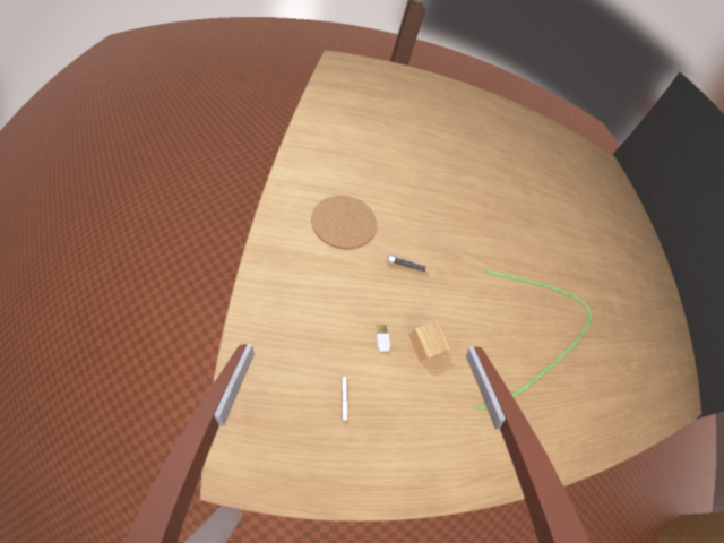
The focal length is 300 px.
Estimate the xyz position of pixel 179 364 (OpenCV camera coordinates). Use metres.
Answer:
(-0.750, 0.383, 1.032)

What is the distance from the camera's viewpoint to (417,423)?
327 millimetres

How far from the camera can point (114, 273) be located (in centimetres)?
113.0

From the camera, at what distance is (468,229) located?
488 millimetres

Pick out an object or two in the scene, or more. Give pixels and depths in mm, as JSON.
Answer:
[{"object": "plug", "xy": [382, 338], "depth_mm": 363}, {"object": "block", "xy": [428, 341], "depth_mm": 352}, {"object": "coaster", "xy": [344, 222], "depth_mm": 439}, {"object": "bolt", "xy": [405, 263], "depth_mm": 417}]

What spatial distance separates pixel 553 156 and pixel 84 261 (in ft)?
6.871

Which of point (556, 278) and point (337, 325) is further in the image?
point (556, 278)

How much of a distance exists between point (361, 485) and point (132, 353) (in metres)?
1.225

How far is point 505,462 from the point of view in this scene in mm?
316

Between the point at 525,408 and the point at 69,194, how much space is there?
244.5cm

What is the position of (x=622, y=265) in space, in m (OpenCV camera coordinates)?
(0.666, -0.016, 0.562)

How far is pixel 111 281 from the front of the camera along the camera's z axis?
110.8 centimetres

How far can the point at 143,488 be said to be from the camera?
0.747 m

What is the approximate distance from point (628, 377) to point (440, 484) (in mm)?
465

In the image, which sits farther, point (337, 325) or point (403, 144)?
point (403, 144)

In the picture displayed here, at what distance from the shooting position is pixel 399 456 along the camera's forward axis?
30.5cm

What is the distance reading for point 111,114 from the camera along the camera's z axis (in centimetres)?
164.2
